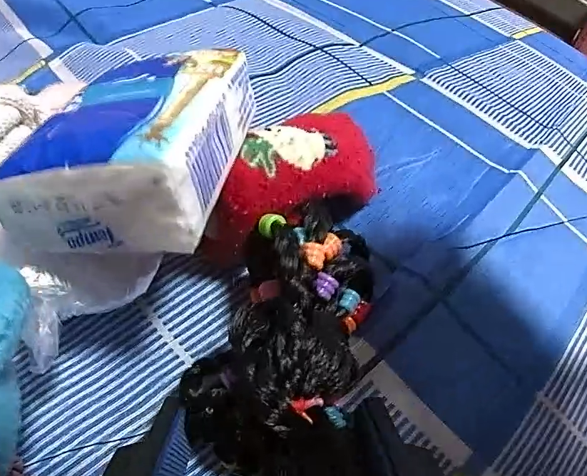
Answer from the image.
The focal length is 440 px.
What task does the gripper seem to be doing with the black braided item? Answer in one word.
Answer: Grasping
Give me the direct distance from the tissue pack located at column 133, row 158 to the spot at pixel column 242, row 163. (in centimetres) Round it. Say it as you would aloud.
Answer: Five centimetres
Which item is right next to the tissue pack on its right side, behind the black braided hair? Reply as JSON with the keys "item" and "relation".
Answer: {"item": "red fuzzy item", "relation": "next to the tissue pack"}
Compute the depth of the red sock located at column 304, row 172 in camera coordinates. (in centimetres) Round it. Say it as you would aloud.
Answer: Fourteen centimetres
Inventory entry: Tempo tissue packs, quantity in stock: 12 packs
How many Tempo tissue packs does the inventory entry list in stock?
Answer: The entry lists 12 packs in stock.
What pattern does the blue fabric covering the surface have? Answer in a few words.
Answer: Plaid with thin stripes
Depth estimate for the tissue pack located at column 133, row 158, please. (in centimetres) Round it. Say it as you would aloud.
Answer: Eight centimetres
